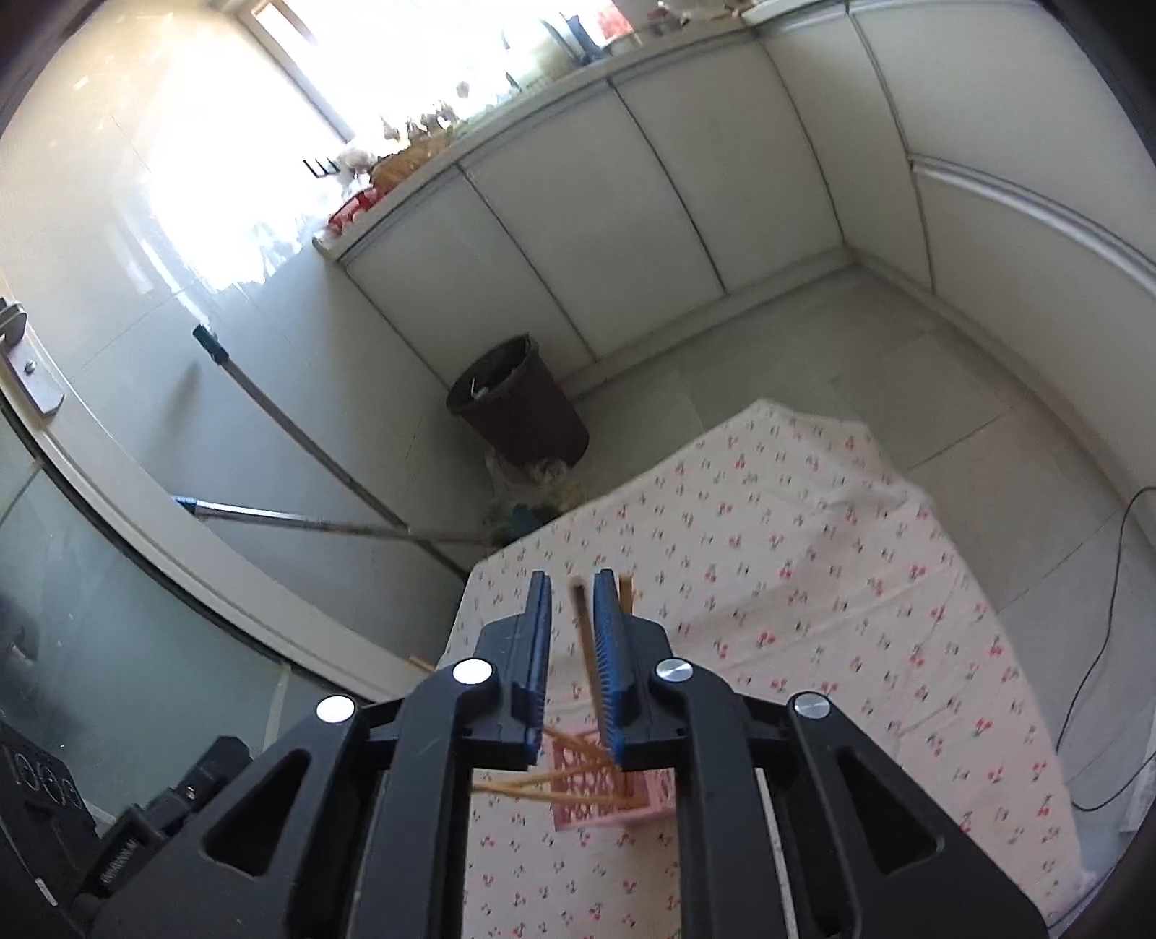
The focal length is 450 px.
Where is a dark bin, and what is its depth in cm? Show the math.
Pixel: (524, 415)
Edges: (482, 436), (561, 390)
Span in pixels = √((561 - 482)² + (436 - 390)²) = 91 px
True span ≈ 21.1 cm
Depth = focal length × true span / span in pixels = 450 × 21.1 / 91 = 104.3 cm
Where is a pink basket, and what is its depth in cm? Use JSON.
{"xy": [652, 787], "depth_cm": 22.5}
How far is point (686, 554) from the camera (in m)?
0.44
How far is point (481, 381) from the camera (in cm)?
108.0
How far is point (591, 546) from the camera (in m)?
0.52
